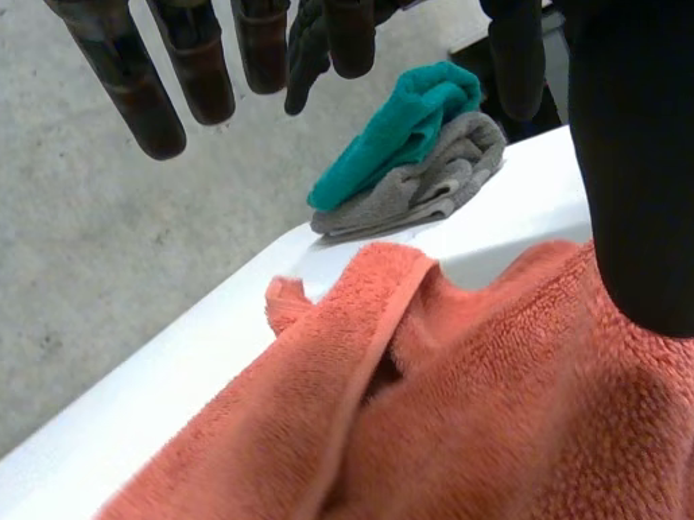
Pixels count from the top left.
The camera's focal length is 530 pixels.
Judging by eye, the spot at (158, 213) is 77 centimeters from the camera.
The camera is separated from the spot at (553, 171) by 51 centimeters.
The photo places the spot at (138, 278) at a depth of 73 centimeters.
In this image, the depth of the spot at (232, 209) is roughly 88 centimeters.
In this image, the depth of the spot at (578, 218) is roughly 39 centimeters.
